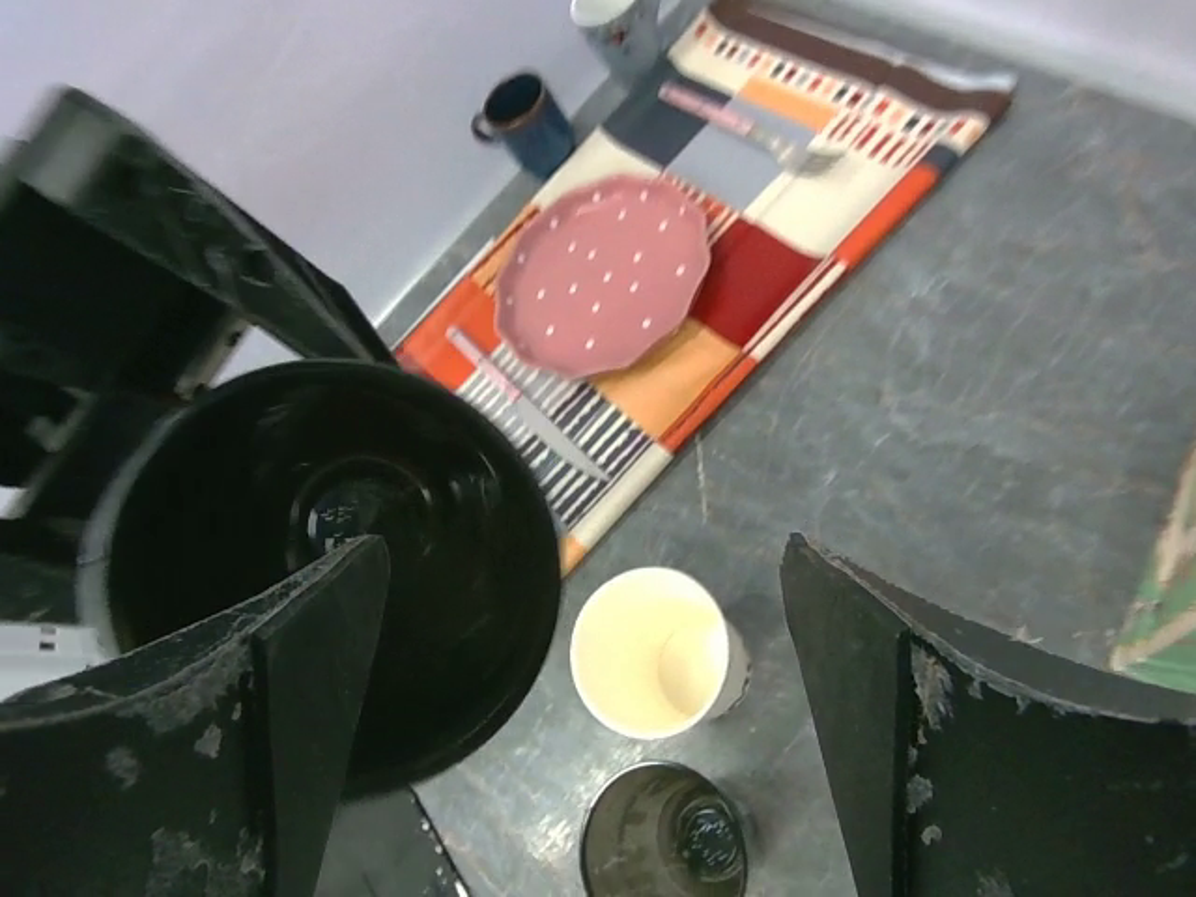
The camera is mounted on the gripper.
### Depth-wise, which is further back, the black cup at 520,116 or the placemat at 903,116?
the black cup

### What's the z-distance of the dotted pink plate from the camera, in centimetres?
61.9 cm

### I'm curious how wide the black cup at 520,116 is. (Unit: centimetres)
8.6 cm

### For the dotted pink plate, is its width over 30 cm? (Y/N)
N

